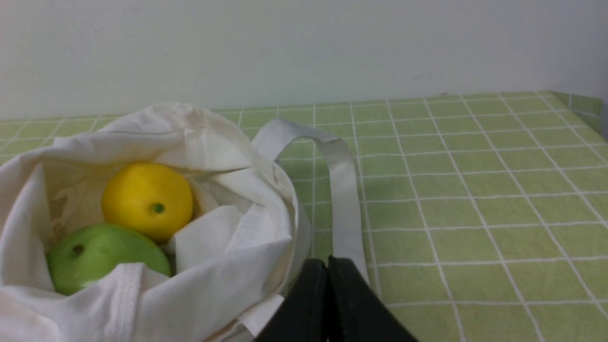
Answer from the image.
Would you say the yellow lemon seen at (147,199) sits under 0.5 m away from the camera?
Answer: yes
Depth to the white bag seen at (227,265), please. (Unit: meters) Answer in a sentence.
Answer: Along the camera's viewing axis, the white bag seen at (227,265) is 0.235 m out.
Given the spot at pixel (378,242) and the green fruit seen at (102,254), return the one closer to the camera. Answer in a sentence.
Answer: Looking at the spot at pixel (378,242) and the green fruit seen at (102,254), what sits nearer the lens is the green fruit seen at (102,254).
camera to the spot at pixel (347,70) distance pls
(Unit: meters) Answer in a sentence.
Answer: Measured from the camera, the spot at pixel (347,70) is 0.561 m away.
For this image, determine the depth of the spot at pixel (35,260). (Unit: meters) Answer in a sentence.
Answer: In camera coordinates, the spot at pixel (35,260) has a depth of 0.241 m.
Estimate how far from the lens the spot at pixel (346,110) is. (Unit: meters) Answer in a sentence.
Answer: Seen from the camera, the spot at pixel (346,110) lies at a depth of 0.560 m.
